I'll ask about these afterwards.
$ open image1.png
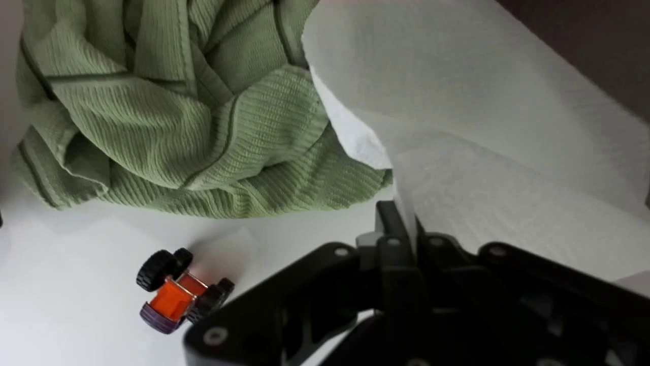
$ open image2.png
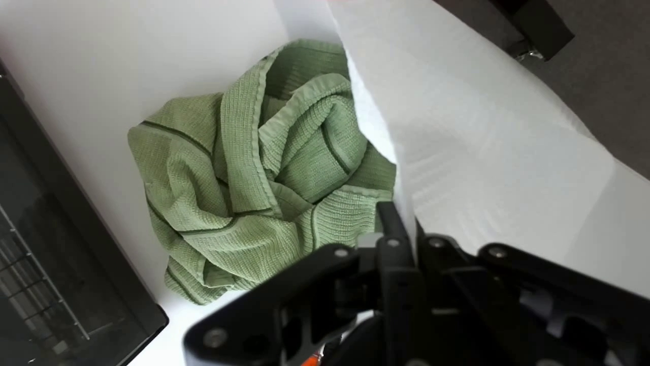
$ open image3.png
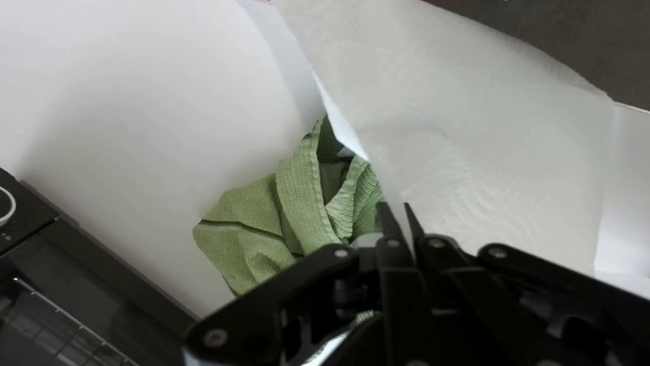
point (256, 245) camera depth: 31 cm
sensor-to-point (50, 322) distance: 33 cm
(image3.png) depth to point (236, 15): 30 cm
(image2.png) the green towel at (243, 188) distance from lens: 31 cm
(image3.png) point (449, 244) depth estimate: 13 cm
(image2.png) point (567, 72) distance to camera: 96 cm
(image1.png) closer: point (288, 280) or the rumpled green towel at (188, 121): point (288, 280)
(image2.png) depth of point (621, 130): 97 cm
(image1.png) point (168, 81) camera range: 25 cm
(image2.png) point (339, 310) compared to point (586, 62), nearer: point (339, 310)
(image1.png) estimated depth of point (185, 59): 24 cm
